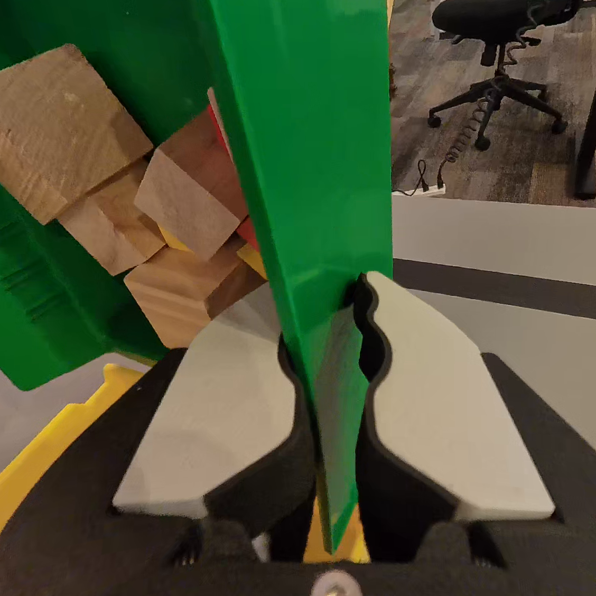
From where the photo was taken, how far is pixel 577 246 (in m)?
0.444

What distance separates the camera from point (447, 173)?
1932 mm

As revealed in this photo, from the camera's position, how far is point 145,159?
0.654 ft

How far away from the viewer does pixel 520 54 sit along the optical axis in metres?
2.885

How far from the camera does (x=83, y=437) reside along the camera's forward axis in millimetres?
76

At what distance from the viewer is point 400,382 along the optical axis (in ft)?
0.272

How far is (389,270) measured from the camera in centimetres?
15.6

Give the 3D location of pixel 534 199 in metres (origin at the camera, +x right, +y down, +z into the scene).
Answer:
(0.969, -0.404, 1.653)

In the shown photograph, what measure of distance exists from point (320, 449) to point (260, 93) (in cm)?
9.1

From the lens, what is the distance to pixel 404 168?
2.044m

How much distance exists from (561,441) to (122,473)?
0.239 feet

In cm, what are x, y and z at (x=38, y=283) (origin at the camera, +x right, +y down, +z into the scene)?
(-13.7, -0.8, 24.2)

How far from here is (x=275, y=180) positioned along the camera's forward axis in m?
0.081

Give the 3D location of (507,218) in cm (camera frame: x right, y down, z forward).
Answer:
(26.1, -9.9, 50.5)
